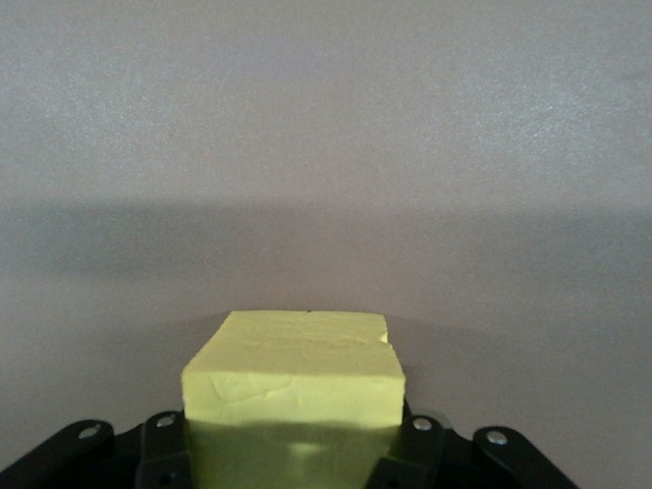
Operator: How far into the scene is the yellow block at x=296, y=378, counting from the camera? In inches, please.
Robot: 4.2 in.
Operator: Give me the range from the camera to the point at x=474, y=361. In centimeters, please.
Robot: 16.3 cm.
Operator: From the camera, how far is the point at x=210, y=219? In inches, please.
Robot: 6.2 in.
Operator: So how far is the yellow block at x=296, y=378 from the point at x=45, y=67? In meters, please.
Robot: 0.150 m.
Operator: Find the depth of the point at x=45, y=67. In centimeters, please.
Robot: 14.9 cm.
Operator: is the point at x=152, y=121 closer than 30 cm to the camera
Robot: Yes.
